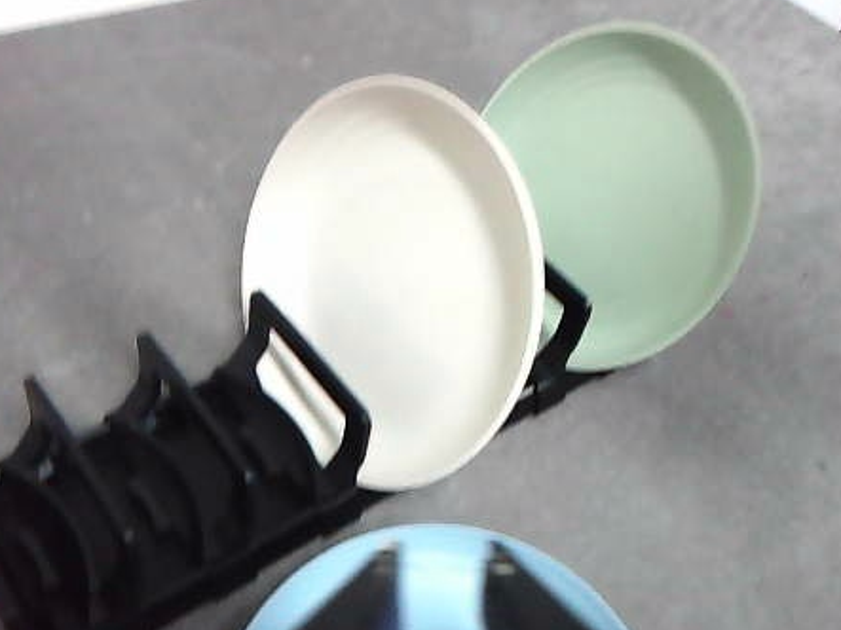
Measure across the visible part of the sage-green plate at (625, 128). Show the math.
Real span ≈ 18.9 cm
Edges: (588, 29), (690, 329)
Span in the image = √((690 − 588)² + (329 − 29)²) = 317 px
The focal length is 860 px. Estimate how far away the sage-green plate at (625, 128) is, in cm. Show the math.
Distance from the camera = focal length × real span / span in the image = 860 × 18.9 / 317 = 51.3 cm
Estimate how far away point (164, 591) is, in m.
0.402
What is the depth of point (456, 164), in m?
0.423
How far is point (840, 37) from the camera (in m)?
0.946
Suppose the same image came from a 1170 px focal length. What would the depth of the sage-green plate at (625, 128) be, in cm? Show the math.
Distance from the camera = focal length × real span / span in the image = 1170 × 18.9 / 317 = 69.8 cm
